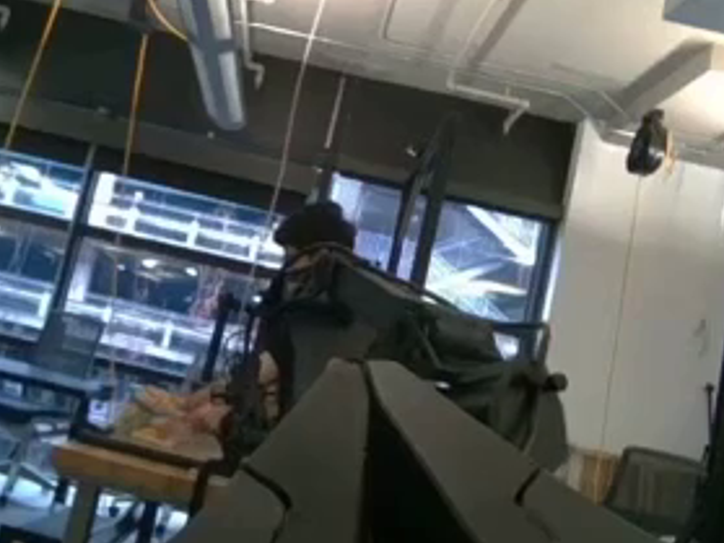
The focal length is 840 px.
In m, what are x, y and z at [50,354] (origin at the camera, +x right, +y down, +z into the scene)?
(-1.708, 0.454, 4.488)

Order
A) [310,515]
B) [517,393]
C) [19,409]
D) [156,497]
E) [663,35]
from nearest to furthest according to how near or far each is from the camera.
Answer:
[310,515], [517,393], [156,497], [663,35], [19,409]

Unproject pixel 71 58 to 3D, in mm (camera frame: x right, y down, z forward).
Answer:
(-1681, -1229, 4707)

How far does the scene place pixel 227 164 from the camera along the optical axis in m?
4.696

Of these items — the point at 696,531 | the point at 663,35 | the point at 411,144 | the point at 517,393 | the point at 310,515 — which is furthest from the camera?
the point at 411,144

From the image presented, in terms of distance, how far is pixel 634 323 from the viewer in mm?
4589

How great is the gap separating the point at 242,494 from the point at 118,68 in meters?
4.999

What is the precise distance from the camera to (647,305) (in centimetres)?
461.1

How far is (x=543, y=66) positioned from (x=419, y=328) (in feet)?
13.161

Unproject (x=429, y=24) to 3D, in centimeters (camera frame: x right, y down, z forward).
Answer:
(32.6, -122.7, 419.4)

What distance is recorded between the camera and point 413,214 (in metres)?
4.571

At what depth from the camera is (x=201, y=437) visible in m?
2.176

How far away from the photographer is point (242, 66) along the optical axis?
14.299 feet

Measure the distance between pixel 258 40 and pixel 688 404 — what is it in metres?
3.006

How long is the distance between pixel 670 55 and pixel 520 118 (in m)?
1.017

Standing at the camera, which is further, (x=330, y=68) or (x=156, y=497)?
(x=330, y=68)

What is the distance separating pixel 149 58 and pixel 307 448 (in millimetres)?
4984

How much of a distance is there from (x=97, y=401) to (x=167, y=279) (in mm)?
756

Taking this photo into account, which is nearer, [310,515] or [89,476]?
[310,515]

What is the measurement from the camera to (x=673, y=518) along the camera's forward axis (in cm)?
389.9

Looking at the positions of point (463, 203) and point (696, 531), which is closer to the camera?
point (696, 531)

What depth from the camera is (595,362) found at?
4.538 metres

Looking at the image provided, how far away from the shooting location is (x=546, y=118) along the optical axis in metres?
4.917
